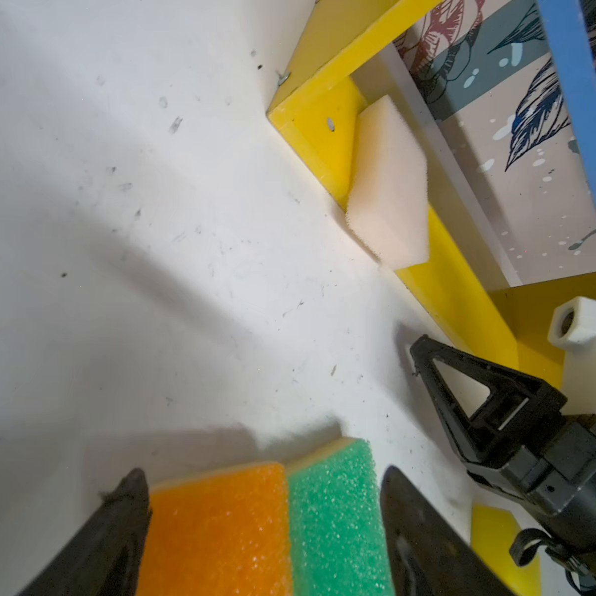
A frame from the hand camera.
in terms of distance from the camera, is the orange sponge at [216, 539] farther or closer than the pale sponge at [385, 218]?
Closer.

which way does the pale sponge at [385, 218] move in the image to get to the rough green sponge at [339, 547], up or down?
Down.

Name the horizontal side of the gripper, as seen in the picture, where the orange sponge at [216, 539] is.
Left.

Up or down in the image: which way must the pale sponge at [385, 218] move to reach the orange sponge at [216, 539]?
Down.

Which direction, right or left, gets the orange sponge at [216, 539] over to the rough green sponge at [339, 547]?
Right.

